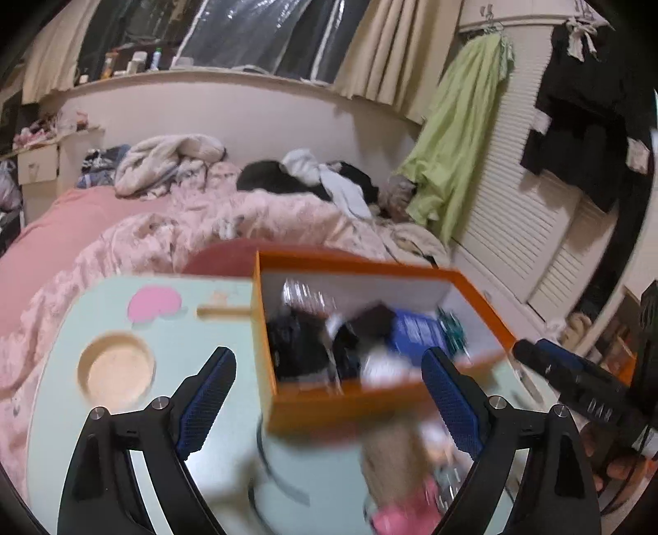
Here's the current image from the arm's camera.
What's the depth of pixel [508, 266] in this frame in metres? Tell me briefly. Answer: 0.790 m, roughly.
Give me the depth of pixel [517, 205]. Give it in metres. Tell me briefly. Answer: Roughly 0.737 m.
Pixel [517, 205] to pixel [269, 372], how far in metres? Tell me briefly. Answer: About 1.019 m.
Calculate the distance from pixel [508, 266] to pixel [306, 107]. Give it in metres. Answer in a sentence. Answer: The distance is about 1.172 m.
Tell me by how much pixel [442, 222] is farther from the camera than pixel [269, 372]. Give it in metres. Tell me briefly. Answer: 0.856 m.
